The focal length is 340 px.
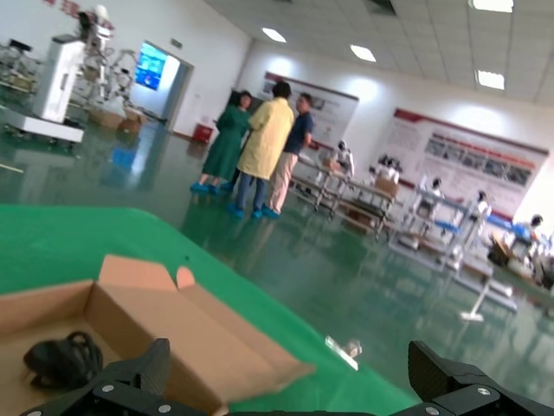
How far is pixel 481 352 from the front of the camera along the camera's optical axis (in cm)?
274.3

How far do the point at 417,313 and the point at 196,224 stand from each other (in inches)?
85.06

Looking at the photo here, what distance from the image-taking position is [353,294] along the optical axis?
295.0cm

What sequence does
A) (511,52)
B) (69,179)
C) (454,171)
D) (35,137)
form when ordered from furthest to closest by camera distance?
(454,171) > (511,52) > (35,137) > (69,179)

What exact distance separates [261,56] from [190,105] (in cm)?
175.8

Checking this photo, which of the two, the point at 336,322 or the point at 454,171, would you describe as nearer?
the point at 336,322

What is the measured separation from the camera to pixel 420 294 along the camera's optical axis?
3554 millimetres

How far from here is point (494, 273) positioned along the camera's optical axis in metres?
2.778

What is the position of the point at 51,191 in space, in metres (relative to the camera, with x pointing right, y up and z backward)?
(-1.795, 0.140, -2.653)

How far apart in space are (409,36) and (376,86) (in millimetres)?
1293

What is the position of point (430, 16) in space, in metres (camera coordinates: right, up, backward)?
(1.813, 2.301, -4.006)

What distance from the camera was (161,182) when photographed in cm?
395.4

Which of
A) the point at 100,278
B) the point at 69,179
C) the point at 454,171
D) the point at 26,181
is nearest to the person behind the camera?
the point at 100,278

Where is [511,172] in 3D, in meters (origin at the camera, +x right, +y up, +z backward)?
(3.395, 0.550, -4.904)

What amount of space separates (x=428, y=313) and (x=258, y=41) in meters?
5.842

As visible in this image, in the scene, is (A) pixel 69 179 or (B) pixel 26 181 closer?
(B) pixel 26 181

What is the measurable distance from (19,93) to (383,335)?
492.6 cm

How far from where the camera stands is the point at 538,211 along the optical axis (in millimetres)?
4684

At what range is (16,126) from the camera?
327.4 centimetres

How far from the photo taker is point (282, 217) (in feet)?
14.486

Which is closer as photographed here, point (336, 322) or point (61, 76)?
point (336, 322)

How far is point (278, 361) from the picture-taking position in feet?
1.631

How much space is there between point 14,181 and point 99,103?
2.905m
